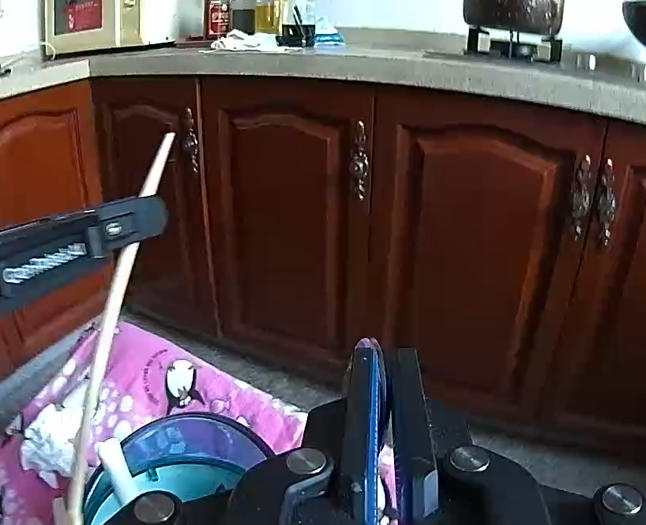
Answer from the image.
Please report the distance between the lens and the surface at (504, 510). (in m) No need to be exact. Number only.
0.06
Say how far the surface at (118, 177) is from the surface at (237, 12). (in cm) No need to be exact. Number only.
54
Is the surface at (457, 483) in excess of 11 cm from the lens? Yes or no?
No
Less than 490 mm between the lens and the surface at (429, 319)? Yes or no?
No
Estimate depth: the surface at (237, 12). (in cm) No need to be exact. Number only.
118
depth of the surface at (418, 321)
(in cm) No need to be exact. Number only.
97
